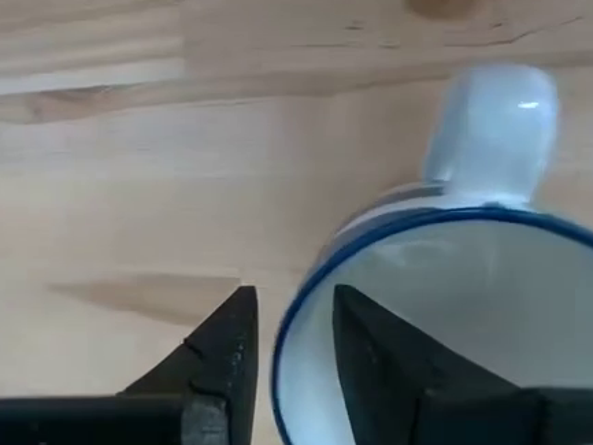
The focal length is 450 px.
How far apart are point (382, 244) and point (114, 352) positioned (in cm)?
19.8

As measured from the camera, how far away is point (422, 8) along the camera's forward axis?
174 millimetres

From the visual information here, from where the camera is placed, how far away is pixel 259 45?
18.7 cm

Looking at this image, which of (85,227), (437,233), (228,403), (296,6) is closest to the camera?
(228,403)

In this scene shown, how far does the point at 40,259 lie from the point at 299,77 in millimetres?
171

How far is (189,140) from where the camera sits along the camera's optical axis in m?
0.202

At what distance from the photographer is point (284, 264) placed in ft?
0.690

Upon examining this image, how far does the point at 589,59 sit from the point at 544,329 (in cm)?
11.6

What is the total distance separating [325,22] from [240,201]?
0.084 m

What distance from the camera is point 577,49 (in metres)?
0.170

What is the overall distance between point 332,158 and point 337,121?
0.016 meters

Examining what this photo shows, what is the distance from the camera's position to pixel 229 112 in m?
0.196

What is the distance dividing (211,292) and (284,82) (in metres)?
0.106

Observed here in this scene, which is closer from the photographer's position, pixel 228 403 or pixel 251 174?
pixel 228 403

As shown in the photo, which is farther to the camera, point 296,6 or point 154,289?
point 154,289

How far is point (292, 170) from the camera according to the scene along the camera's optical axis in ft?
0.650

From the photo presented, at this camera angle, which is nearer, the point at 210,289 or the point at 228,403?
the point at 228,403

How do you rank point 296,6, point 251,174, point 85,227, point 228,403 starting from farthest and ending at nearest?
1. point 85,227
2. point 251,174
3. point 296,6
4. point 228,403

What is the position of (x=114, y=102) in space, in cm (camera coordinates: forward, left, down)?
(20.4, 8.7, -5.7)

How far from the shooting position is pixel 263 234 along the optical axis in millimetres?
208

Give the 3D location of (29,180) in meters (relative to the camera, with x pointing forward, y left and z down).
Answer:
(0.222, 0.142, -0.023)

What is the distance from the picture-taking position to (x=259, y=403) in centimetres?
23.2

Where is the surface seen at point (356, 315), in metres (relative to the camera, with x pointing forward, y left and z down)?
(0.087, -0.011, 0.018)
